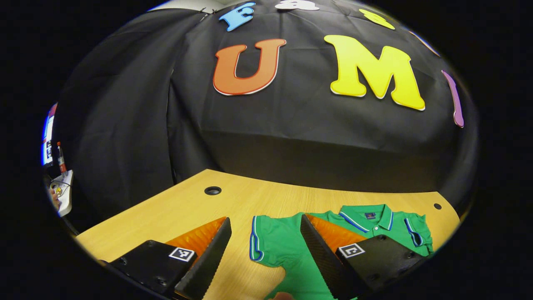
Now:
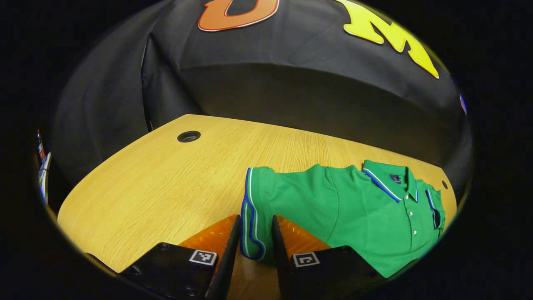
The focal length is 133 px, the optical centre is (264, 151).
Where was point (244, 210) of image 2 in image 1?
[251, 239]
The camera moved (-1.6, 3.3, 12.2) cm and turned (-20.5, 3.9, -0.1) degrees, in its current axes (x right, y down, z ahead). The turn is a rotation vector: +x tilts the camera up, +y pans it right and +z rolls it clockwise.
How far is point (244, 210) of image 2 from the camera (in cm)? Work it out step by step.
Match in image 1: (251, 239)
Lens distortion: too large to triangulate
Depth by eye ≈ 15.5 cm
